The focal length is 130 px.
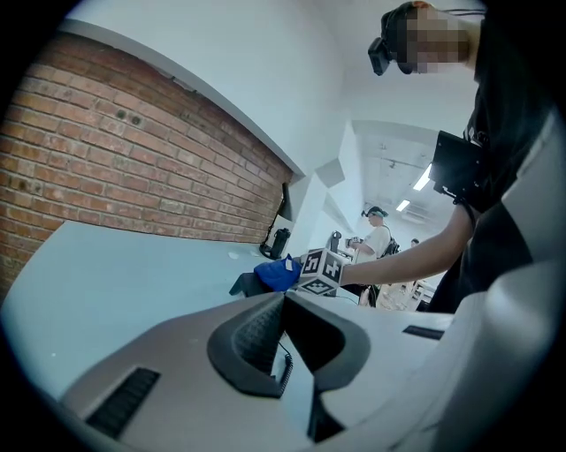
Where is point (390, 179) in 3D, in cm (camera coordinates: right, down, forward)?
(317.3, -135.7, 322.5)

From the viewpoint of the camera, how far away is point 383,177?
3275 millimetres

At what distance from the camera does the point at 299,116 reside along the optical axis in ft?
2.47

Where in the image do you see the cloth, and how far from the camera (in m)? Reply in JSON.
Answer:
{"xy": [276, 274], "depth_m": 0.324}

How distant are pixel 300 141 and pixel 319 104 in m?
0.46

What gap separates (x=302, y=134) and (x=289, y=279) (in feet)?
3.12

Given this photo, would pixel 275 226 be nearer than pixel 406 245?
Yes

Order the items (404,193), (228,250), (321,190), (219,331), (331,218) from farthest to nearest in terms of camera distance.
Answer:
(404,193) → (331,218) → (321,190) → (228,250) → (219,331)

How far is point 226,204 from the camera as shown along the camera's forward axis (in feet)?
2.45

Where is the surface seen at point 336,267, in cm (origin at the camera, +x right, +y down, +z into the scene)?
(11.3, 8.9, 26.5)

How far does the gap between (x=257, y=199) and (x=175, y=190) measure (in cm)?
52.7

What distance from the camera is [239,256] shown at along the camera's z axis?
689 mm

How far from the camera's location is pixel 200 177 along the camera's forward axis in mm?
574

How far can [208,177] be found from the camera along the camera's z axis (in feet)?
1.99

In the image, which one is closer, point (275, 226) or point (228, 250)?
point (228, 250)

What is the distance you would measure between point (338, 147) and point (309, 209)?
58.6 centimetres

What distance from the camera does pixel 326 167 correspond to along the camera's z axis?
1050mm

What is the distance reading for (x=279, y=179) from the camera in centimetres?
102.9
